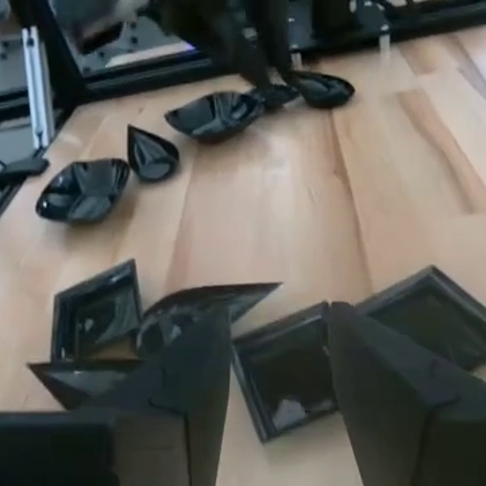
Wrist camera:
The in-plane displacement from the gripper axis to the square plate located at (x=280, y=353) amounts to 10 millimeters right and 86 millimeters down.
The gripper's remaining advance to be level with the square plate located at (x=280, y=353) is 111 millimeters.
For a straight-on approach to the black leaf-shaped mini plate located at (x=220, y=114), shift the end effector 34 millimeters left and 24 millimeters up.
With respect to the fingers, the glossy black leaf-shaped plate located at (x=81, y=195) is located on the left.
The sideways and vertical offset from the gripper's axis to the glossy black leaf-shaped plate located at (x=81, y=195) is 156 millimeters left and 40 millimeters down.
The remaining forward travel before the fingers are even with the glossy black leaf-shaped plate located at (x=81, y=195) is 289 millimeters.
